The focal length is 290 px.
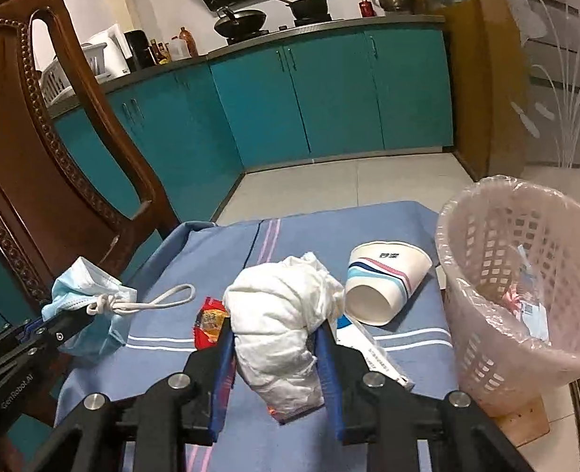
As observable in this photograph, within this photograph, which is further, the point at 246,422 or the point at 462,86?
the point at 462,86

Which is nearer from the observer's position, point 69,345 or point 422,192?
point 69,345

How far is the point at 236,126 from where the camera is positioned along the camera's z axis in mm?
1568

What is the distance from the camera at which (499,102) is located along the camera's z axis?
0.791 meters

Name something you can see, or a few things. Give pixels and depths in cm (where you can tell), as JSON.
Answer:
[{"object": "paper cup", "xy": [386, 286], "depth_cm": 24.2}, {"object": "crumpled white tissue wad", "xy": [282, 319], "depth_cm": 10.5}, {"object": "carved wooden chair", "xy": [13, 135]}, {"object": "red wrapper", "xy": [209, 324], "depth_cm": 28.0}, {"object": "lined basket", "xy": [485, 300], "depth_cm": 19.3}, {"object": "blue striped cloth", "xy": [282, 456], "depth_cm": 18.3}]

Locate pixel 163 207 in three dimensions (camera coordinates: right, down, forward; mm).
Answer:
(-213, -50, 459)

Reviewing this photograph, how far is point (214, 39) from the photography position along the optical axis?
1652mm

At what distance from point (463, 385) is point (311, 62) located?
1.464 metres

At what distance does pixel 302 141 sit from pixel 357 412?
1615 mm

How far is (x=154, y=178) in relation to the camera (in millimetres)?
449

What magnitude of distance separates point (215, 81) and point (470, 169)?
4.635 ft

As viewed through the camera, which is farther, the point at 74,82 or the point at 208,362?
the point at 74,82

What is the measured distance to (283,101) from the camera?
56.65 inches

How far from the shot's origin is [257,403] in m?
0.228

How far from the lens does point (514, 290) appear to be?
0.336m

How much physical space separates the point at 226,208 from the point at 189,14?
148.8cm

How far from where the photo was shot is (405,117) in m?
1.376

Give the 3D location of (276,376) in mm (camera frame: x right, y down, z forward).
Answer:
(-5, 55, 104)
